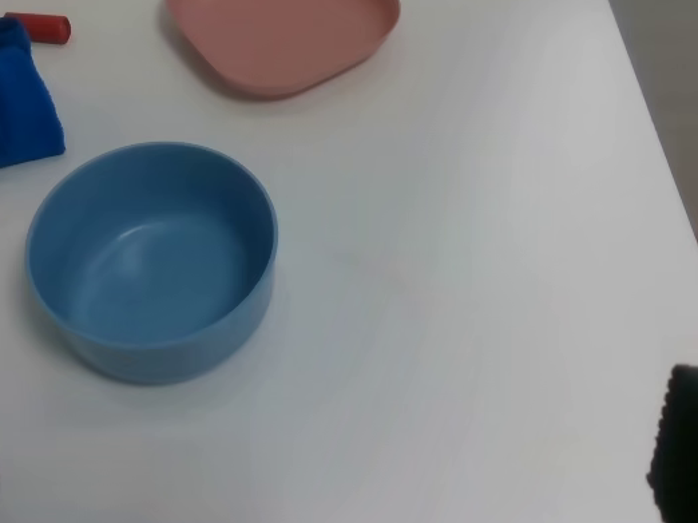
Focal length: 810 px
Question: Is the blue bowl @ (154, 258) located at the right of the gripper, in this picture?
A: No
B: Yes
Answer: A: No

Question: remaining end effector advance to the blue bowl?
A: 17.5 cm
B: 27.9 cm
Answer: B: 27.9 cm

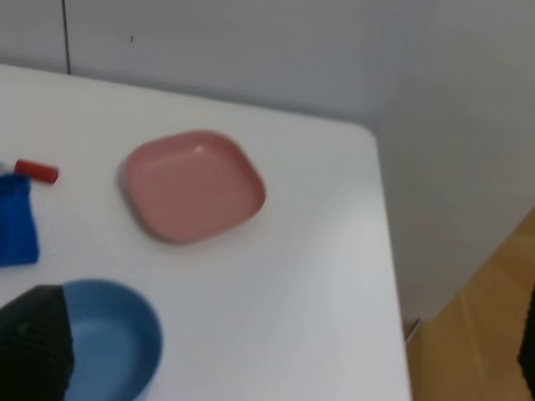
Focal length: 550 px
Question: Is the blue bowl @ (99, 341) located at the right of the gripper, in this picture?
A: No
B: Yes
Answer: A: No

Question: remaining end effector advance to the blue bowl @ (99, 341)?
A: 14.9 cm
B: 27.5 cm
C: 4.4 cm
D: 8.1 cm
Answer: B: 27.5 cm

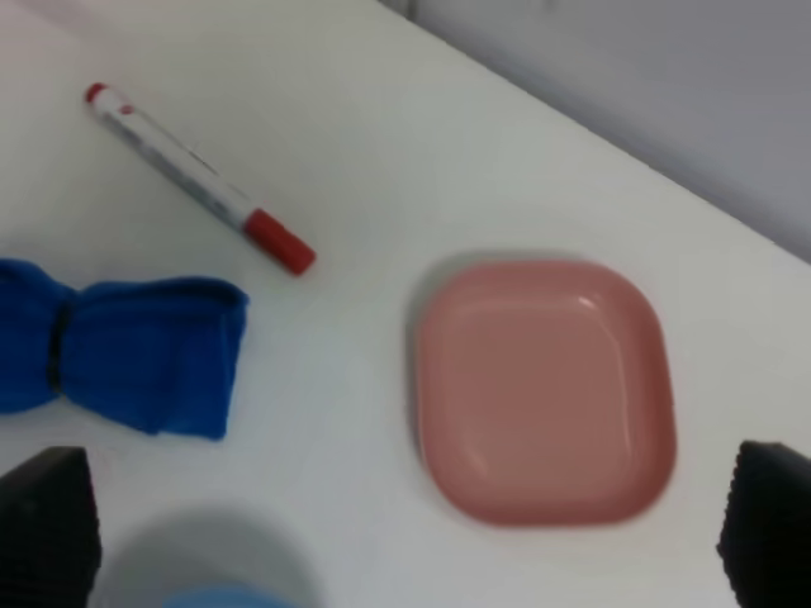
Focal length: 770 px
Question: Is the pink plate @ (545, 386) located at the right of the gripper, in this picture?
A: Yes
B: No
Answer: A: Yes

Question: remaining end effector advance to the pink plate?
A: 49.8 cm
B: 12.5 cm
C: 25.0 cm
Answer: C: 25.0 cm

